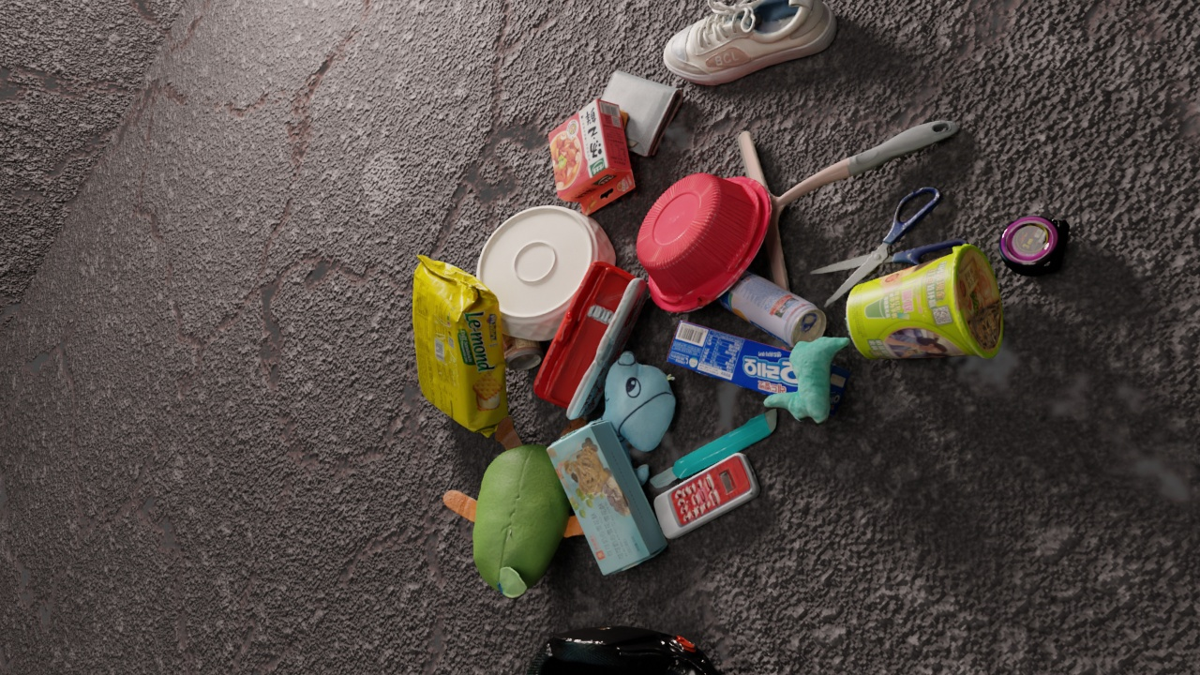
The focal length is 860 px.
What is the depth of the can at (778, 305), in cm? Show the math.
Opposite edges: (733, 285), (822, 336)
Physical size ≈ 11.6 cm
Size in pixels = √((822 - 733)² + (336 - 285)²) = 103 px
Depth = focal length · physical size / size in pixels = 860 · 11.6 / 103 = 96.9 cm
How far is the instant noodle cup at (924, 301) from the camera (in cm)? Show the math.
Opposite edges: (846, 301), (1001, 301)
Physical size ≈ 15.5 cm
Size in pixels = 1001 - 846 = 155 px
Depth = focal length · physical size / size in pixels = 860 · 15.5 / 155 = 86.0 cm
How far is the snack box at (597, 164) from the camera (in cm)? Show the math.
Opposite edges: (592, 101), (591, 213)
Physical size ≈ 15.8 cm
Size in pixels = √((592 - 591)² + (213 - 101)²) = 112 px
Depth = focal length · physical size / size in pixels = 860 · 15.8 / 112 = 121.3 cm
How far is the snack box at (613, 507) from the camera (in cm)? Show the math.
Opposite edges: (575, 430), (637, 565)
Physical size ≈ 18.1 cm
Size in pixels = √((637 - 575)² + (565 - 430)²) = 149 px
Depth = focal length · physical size / size in pixels = 860 · 18.1 / 149 = 104.5 cm
